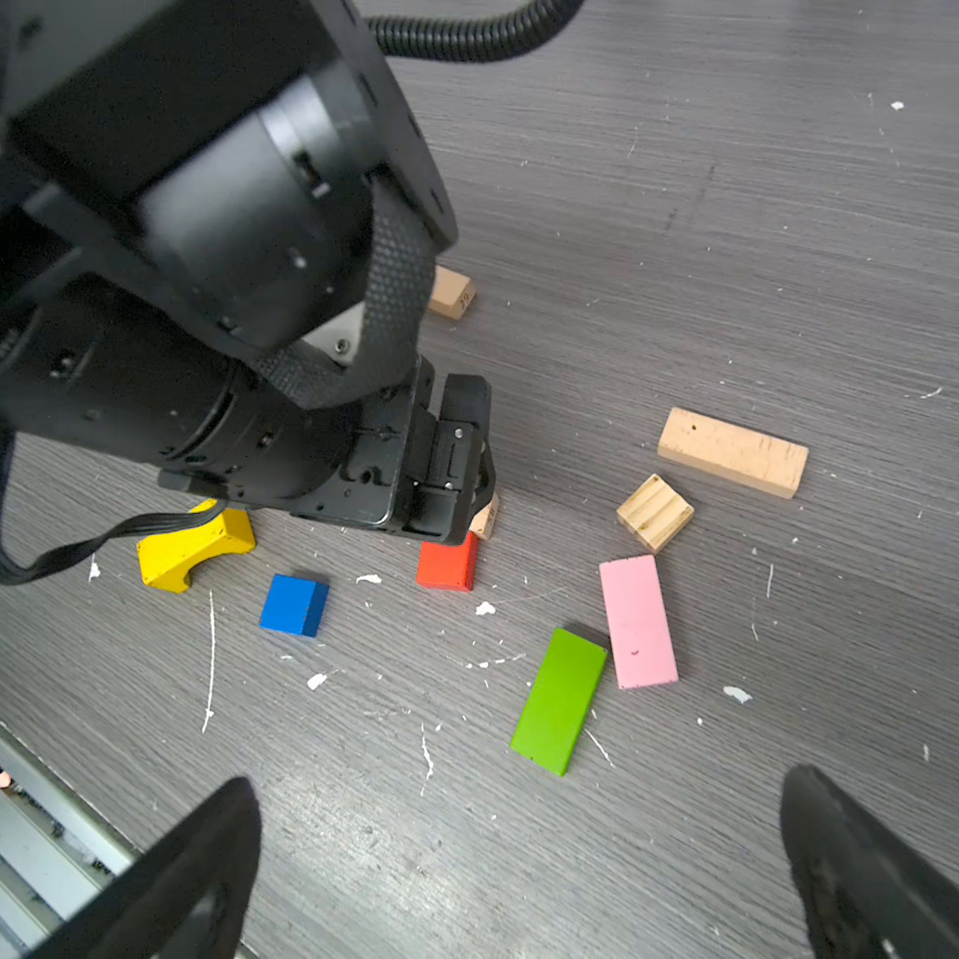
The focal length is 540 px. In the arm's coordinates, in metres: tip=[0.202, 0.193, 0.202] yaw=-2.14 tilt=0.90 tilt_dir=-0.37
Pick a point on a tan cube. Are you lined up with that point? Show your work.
Tan cube: pixel (654, 514)
Spot straight below the gripper: (612, 749)
Gap right in the image ≈ 0.031 m
Gap up in the image ≈ 0.107 m
Image right, in the arm's axes = (cos(yaw), sin(yaw)) = (cos(-2.14), sin(-2.14)) = (-0.539, -0.842)
Image up, in the arm's axes = (-sin(yaw), cos(yaw)) = (0.842, -0.539)
Move = gap right × image right + gap up × image up = 0.031 × (-0.539, -0.842) + 0.107 × (0.842, -0.539) = (0.073, -0.084) m
Target = tip + move = (0.202, 0.193) + (0.073, -0.084) = (0.275, 0.109) m
Distance to move = √(0.073² + (-0.084)²) = 0.111 m
Lined up (within 0.02 m)? 0.111 ≥ 0.02, so no
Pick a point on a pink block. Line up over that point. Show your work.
Pink block: pixel (633, 594)
Spot straight below the gripper: (612, 749)
Gap right in the image ≈ 0.017 m
Gap up in the image ≈ 0.068 m
Image right, in the arm's axes = (cos(yaw), sin(yaw)) = (cos(-2.14), sin(-2.14)) = (-0.539, -0.842)
Image up, in the arm's axes = (-sin(yaw), cos(yaw)) = (0.842, -0.539)
Move = gap right × image right + gap up × image up = 0.017 × (-0.539, -0.842) + 0.068 × (0.842, -0.539) = (0.048, -0.051) m
Target = tip + move = (0.202, 0.193) + (0.048, -0.051) = (0.250, 0.142) m
Distance to move = √(0.048² + (-0.051)²) = 0.070 m
Lined up before the move (within 0.02 m)? 0.070 ≥ 0.02, so no
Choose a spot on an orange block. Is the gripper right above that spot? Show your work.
Orange block: pixel (447, 564)
Spot straight below the gripper: (612, 749)
Gap right in the image ≈ -0.084 m
Gap up in the image ≈ 0.089 m
Image right, in the arm's axes = (cos(yaw), sin(yaw)) = (cos(-2.14), sin(-2.14)) = (-0.539, -0.842)
Image up, in the arm's axes = (-sin(yaw), cos(yaw)) = (0.842, -0.539)
Move = gap right × image right + gap up × image up = -0.084 × (-0.539, -0.842) + 0.089 × (0.842, -0.539) = (0.120, 0.023) m
Target = tip + move = (0.202, 0.193) + (0.120, 0.023) = (0.322, 0.216) m
Distance to move = √(0.120² + 0.023²) = 0.122 m
Lined up (within 0.02 m)? 0.122 ≥ 0.02, so no
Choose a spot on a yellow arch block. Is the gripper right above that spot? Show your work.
Yellow arch block: pixel (169, 554)
Spot straight below the gripper: (612, 749)
Gap right in the image ≈ -0.254 m
Gap up in the image ≈ 0.101 m
Image right, in the arm's axes = (cos(yaw), sin(yaw)) = (cos(-2.14), sin(-2.14)) = (-0.539, -0.842)
Image up, in the arm's axes = (-sin(yaw), cos(yaw)) = (0.842, -0.539)
Move = gap right × image right + gap up × image up = -0.254 × (-0.539, -0.842) + 0.101 × (0.842, -0.539) = (0.222, 0.159) m
Target = tip + move = (0.202, 0.193) + (0.222, 0.159) = (0.424, 0.352) m
Distance to move = √(0.222² + 0.159²) = 0.273 m
Lined up (within 0.02 m)? 0.273 ≥ 0.02, so no
